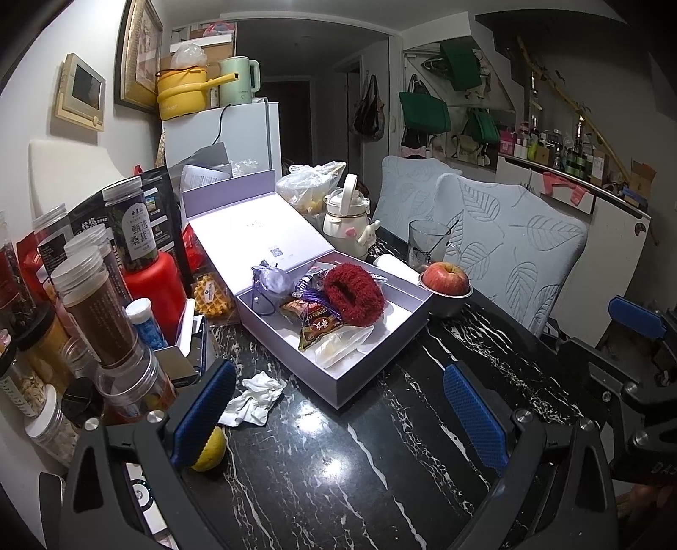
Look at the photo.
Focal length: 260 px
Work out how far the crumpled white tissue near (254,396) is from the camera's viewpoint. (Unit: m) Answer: 0.280
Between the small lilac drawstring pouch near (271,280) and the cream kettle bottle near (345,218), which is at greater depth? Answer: cream kettle bottle
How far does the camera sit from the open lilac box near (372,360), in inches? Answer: 12.0
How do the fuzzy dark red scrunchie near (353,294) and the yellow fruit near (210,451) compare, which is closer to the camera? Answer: yellow fruit
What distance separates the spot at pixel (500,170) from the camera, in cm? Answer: 142.5
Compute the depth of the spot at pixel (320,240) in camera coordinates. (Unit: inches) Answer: 20.4
